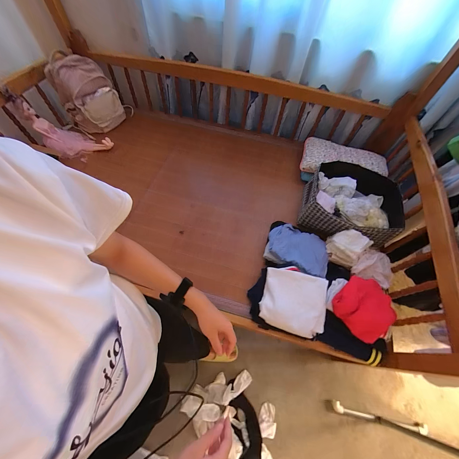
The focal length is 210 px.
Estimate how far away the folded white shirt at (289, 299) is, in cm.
77.8
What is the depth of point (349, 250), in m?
0.859
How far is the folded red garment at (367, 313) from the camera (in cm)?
77.0
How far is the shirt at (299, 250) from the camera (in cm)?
92.6
